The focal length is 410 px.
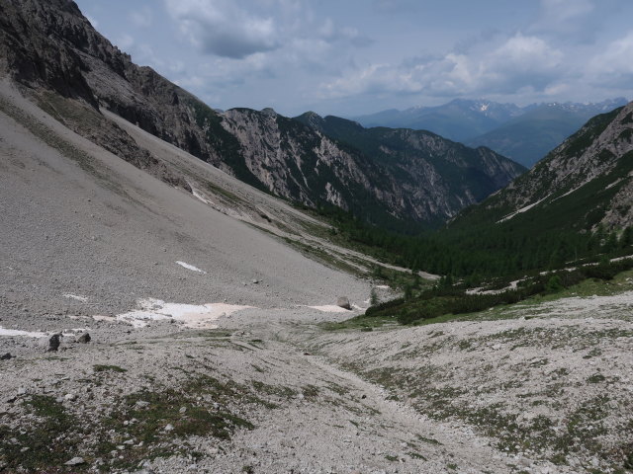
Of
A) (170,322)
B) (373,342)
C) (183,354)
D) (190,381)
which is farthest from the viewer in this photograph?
(170,322)

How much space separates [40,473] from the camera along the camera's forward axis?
10.0 metres

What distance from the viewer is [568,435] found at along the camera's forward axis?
1423 cm

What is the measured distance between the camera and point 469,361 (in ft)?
72.8

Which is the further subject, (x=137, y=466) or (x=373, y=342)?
(x=373, y=342)

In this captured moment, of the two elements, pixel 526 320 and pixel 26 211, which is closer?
pixel 526 320

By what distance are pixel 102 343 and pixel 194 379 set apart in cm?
1440

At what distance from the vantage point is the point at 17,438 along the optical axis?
35.8 feet

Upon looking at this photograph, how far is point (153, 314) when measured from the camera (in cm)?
4169

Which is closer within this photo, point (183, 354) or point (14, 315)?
point (183, 354)

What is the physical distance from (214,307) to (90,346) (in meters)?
26.1

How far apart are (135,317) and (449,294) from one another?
3533 centimetres

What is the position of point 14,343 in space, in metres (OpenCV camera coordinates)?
(-17.33, 6.10, 23.53)

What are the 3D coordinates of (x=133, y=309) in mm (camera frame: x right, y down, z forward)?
(-18123, 7181, 40531)

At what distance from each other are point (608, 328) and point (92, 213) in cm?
6355

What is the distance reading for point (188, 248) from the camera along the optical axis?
220ft

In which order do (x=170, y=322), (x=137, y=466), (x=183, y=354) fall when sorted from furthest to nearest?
(x=170, y=322) → (x=183, y=354) → (x=137, y=466)

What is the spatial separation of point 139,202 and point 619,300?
72969mm

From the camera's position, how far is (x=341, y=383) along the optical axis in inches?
940

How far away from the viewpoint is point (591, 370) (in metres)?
17.0

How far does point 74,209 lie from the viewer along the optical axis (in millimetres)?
59250

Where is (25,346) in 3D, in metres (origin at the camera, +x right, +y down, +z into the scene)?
(-16.39, 6.15, 23.09)

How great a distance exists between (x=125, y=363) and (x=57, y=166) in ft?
218
